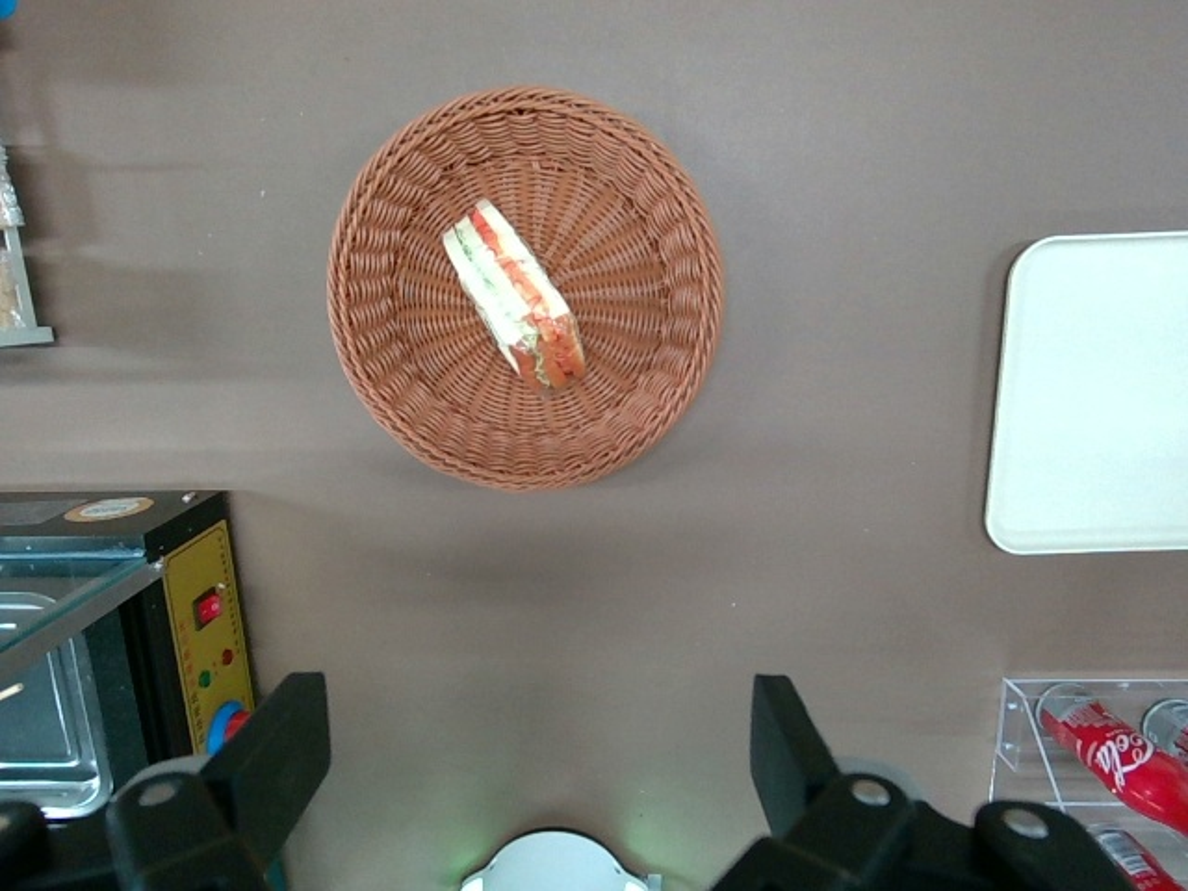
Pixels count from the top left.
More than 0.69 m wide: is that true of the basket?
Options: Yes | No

No

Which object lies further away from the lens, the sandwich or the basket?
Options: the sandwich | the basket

the basket

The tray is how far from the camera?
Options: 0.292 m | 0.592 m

0.592 m

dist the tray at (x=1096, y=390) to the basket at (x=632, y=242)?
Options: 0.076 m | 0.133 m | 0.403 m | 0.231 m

0.403 m

